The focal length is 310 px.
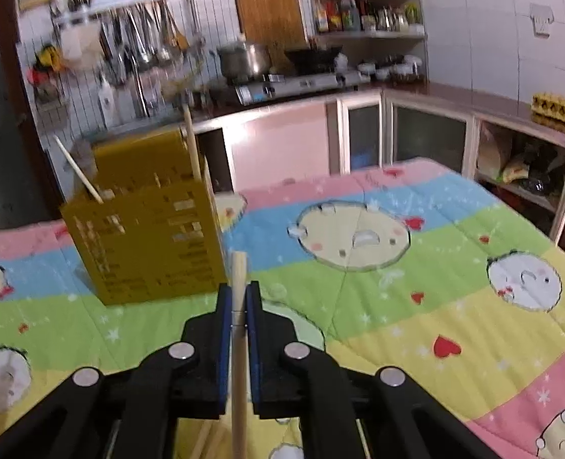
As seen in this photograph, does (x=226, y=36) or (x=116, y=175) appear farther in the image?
(x=226, y=36)

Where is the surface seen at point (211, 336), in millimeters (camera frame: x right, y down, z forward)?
(-19, 31, 83)

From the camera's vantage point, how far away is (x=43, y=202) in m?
1.315

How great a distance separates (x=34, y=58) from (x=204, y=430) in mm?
1686

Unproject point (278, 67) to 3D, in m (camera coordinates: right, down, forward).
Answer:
(0.000, -0.867, 1.516)

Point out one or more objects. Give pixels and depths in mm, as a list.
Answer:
- holder [150,242]: 283 mm

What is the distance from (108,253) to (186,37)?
4.877ft

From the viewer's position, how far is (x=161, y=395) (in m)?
0.056

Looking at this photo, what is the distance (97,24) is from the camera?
1.004m

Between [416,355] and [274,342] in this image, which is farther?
[416,355]

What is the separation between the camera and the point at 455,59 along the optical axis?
1490mm

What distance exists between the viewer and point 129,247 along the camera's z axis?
0.281 metres

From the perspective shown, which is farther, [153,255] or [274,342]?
[153,255]

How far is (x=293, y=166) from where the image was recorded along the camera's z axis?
145.9cm

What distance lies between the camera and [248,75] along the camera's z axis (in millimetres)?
1264

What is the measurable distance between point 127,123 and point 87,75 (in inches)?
13.39

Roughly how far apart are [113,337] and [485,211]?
1.597 feet

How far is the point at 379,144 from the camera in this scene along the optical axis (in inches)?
64.25
